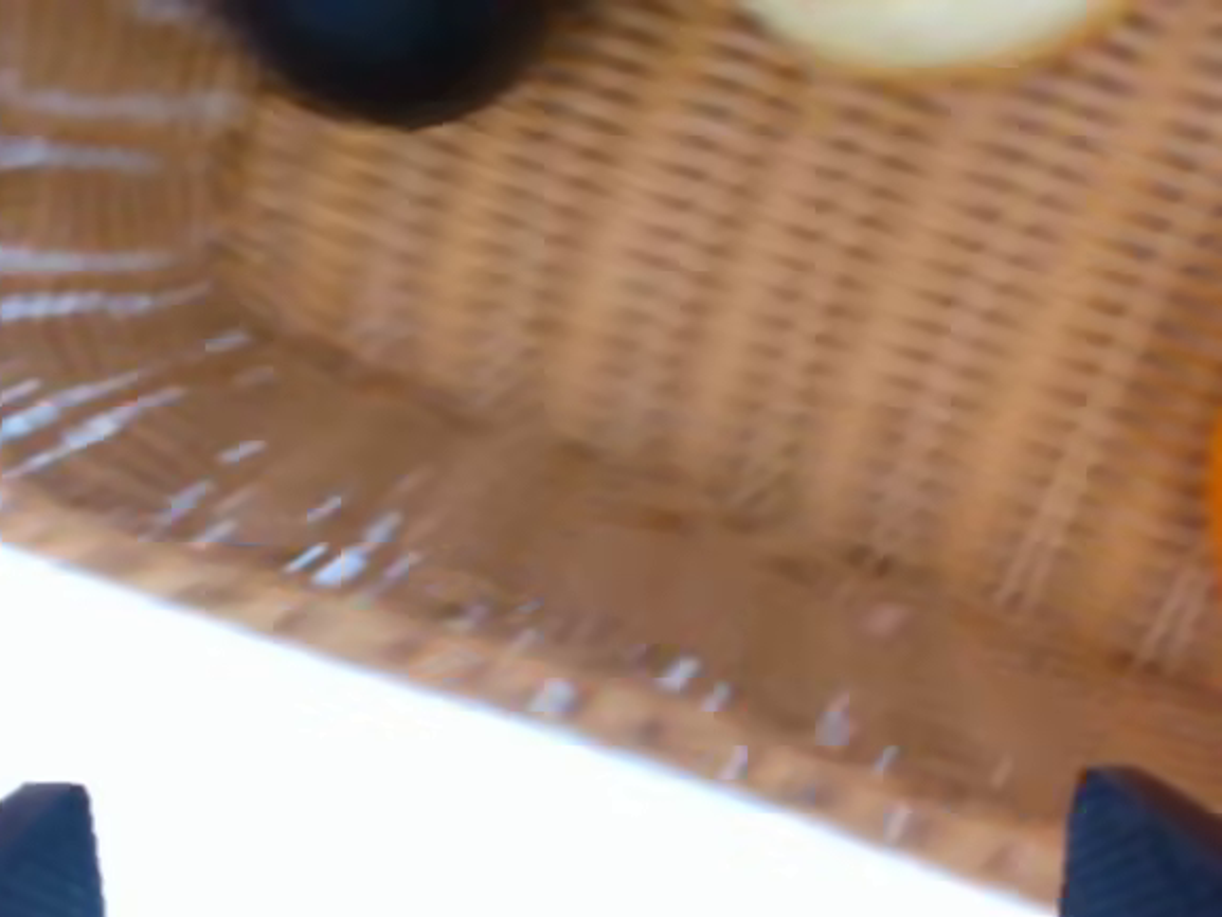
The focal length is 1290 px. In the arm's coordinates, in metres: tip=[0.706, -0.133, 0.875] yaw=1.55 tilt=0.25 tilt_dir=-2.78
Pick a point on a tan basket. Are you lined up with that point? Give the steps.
Tan basket: at (721, 407)
Where the gripper would land: (597, 587)
Error right in the image ~ 0.022 m
Error up in the image ~ 0.028 m
Image right, in the arm's axes = (cos(yaw), sin(yaw)) = (cos(1.55), sin(1.55)) = (0.021, 1.000)
Image up, in the arm's axes = (-sin(yaw), cos(yaw)) = (-1.000, 0.021)
Move = error right * image right + error up * image up = 0.022 * (0.021, 1.000) + 0.028 * (-1.000, 0.021) = (-0.028, 0.023) m
Goal = tip + move = (0.706, -0.133) + (-0.028, 0.023) = (0.678, -0.110) m
Length of the move = sqrt((-0.028)**2 + 0.023**2) = 0.036 m
Lined up (within 0.02 m)? 0.036 >= 0.02, so no
